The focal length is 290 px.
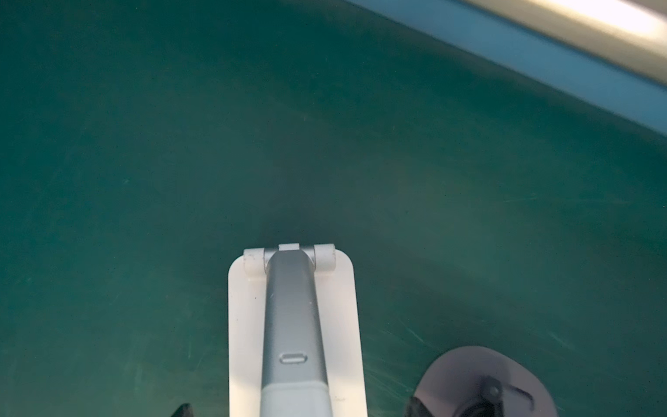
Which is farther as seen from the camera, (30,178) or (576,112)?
(576,112)

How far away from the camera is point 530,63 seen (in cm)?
20.1

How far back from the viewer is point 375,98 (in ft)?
0.630

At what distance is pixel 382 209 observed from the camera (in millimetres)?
176

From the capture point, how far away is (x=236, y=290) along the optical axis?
0.460 ft

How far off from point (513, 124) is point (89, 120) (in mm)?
252

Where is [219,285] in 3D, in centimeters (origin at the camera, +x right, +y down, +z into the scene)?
(-6.3, 4.0, 15.0)

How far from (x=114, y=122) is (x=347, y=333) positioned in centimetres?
17.1

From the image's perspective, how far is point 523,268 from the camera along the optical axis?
182 millimetres

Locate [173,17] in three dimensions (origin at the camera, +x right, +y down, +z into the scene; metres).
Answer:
(-0.099, -0.108, 0.182)

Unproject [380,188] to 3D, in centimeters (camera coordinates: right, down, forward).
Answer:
(2.6, -1.0, 17.9)

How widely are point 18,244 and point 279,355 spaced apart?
16.1 centimetres

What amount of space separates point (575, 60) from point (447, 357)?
169mm

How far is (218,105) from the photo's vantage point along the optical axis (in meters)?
0.174

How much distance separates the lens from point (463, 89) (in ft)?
0.667

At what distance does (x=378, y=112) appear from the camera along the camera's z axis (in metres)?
0.190

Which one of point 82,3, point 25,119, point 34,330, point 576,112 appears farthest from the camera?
point 576,112

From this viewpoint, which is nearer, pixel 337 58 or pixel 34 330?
pixel 34 330

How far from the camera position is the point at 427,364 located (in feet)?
0.524

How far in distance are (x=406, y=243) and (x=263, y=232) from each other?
0.270ft

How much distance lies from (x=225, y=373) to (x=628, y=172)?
0.862 feet

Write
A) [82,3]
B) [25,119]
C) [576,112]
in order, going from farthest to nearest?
[576,112] → [82,3] → [25,119]
